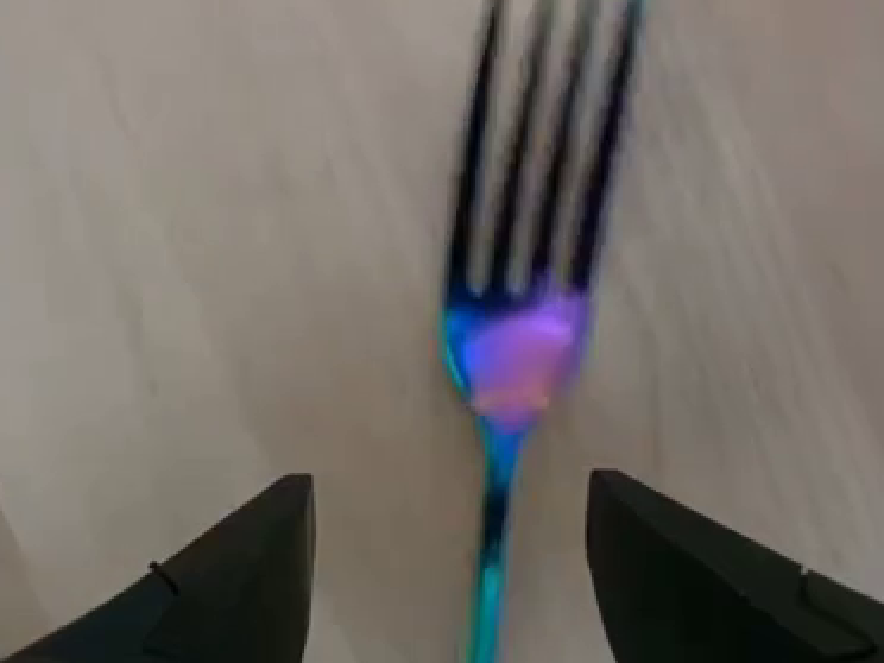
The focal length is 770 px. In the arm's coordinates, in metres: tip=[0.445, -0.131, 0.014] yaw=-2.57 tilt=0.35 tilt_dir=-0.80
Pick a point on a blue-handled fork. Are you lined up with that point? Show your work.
Blue-handled fork: at (495, 369)
Where the gripper would land: (448, 482)
Offset right in the image ≈ 0.007 m
Offset up in the image ≈ 0.018 m
Image right, in the arm's axes = (cos(yaw), sin(yaw)) = (cos(-2.57), sin(-2.57)) = (-0.841, -0.541)
Image up, in the arm's axes = (-sin(yaw), cos(yaw)) = (0.541, -0.841)
Move = offset right * image right + offset up * image up = 0.007 * (-0.841, -0.541) + 0.018 * (0.541, -0.841) = (0.004, -0.019) m
Goal = tip + move = (0.445, -0.131) + (0.004, -0.019) = (0.449, -0.150) m
Length of the move = sqrt(0.004^2 + (-0.019)^2) = 0.019 m
Lined up (within 0.02 m)? 0.019 < 0.02, so yes
